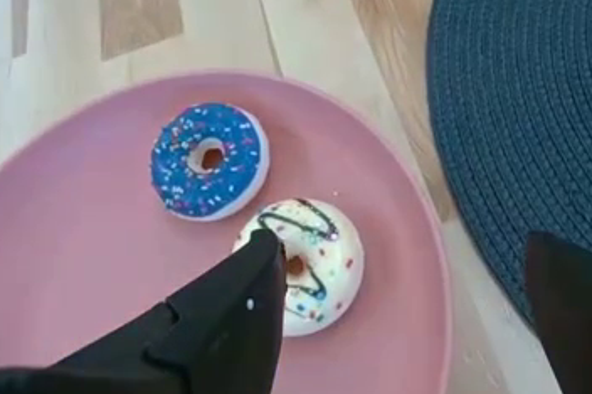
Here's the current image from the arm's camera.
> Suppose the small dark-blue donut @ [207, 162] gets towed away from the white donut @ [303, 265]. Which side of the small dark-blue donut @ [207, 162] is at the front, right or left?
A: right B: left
B
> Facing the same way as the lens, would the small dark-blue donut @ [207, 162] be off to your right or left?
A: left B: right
A
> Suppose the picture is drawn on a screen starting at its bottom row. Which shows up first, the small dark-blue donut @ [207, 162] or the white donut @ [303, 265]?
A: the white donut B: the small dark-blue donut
A
